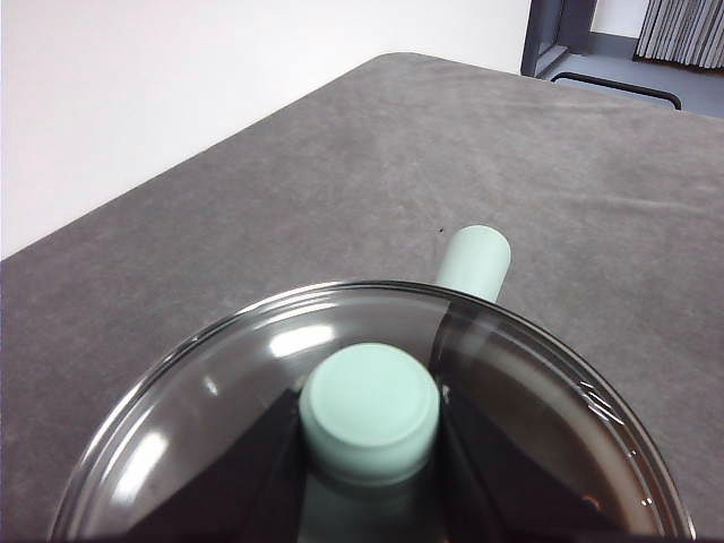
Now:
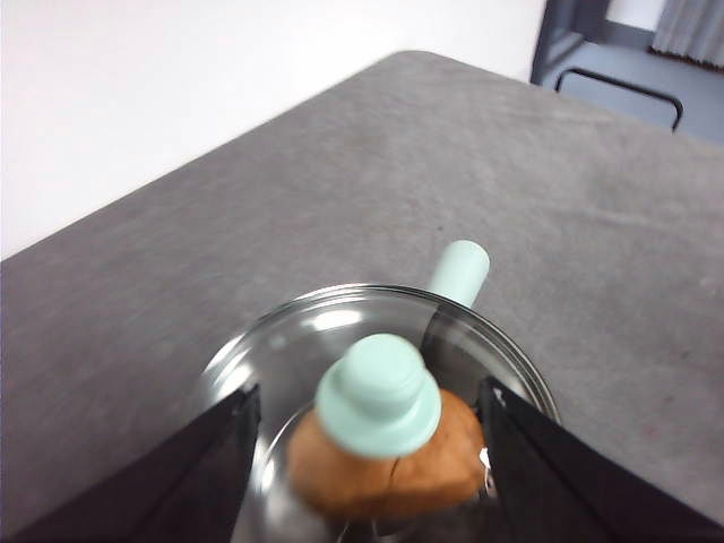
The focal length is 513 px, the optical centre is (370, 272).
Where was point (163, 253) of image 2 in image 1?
[116, 281]
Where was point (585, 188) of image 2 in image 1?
[602, 175]
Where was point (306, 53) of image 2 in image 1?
[278, 56]
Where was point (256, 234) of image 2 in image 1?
[226, 251]
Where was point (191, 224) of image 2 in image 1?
[151, 245]
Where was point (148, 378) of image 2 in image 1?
[89, 433]
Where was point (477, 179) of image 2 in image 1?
[479, 174]
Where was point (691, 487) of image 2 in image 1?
out of view
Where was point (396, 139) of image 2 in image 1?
[384, 140]
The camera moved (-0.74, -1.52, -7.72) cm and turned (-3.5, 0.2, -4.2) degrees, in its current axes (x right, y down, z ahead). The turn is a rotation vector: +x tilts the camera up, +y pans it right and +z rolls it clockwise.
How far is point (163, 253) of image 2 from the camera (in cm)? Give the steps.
Match in image 1: (116, 281)
Lens distortion: small
Without the rotation = (116, 281) rotated by (3.5, -0.2, 4.2) degrees = (114, 231)
Shift in x = 114 − 163 = -49 px
Pixels from centre = 114 − 370 = -256 px
Depth = (focal length × move right − pixels from centre × move ahead) ÷ shift = (513 × (-0.74) − (-256) × (-7.72)) ÷ (-49) = (-379.62 − 1976.32) ÷ (-49) = -2355.94 ÷ (-49) = 48.1 cm
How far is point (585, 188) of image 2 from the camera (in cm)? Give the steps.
Match in image 1: (602, 175)
Lens distortion: small
Without the rotation = (602, 175) rotated by (3.5, -0.2, 4.2) degrees = (610, 160)
Shift in y = 160 − 188 = -28 px
Pixels from centre = 160 − 272 = -112 px
Depth = (focal length × move down − pixels from centre × move ahead) ÷ shift = (513 × (-1.52) − (-112) × (-7.72)) ÷ (-28) = (-779.76 − 864.64) ÷ (-28) = -1644.4 ÷ (-28) = 58.7 cm
